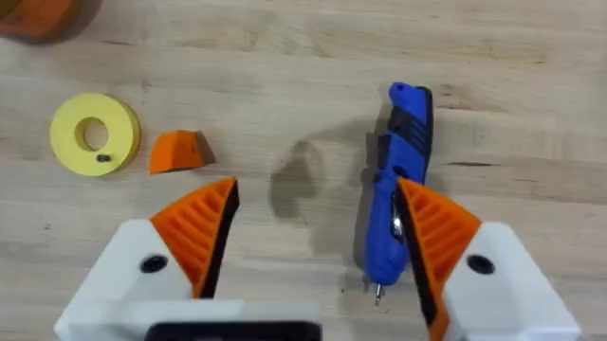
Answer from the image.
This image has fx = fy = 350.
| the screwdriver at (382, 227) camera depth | 34.5 cm |
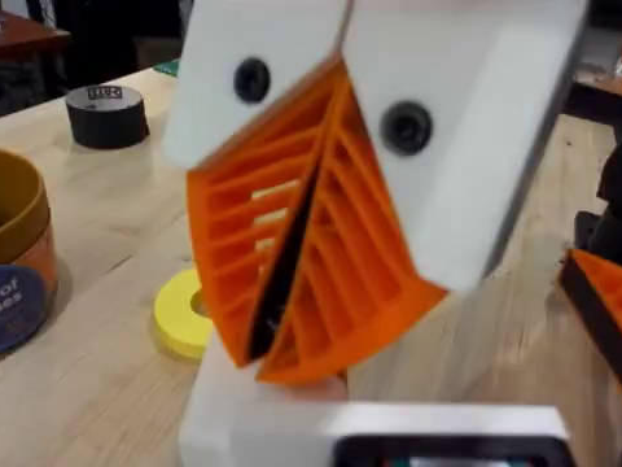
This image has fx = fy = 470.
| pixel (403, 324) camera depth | 12.1 cm |
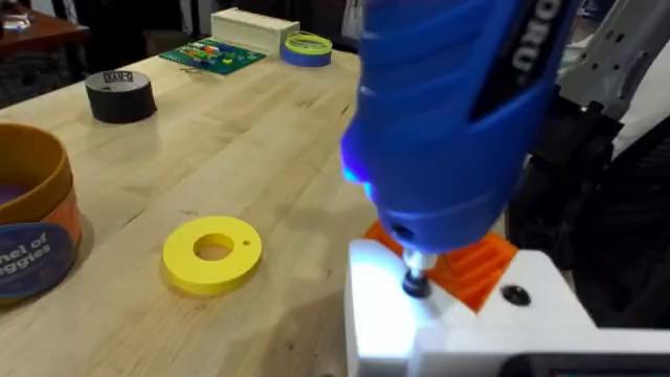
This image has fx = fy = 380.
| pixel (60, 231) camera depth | 30.2 cm |
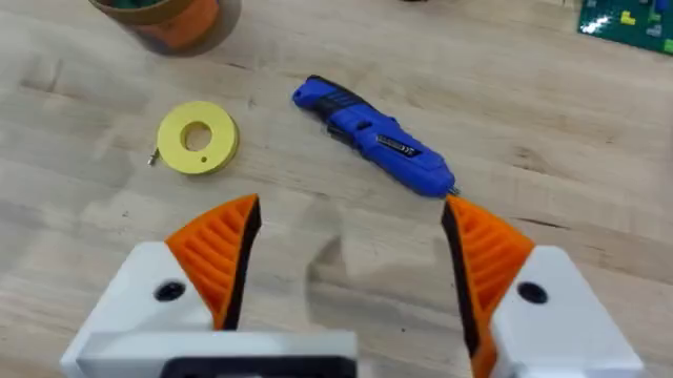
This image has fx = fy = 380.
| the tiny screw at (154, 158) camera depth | 45.5 cm |
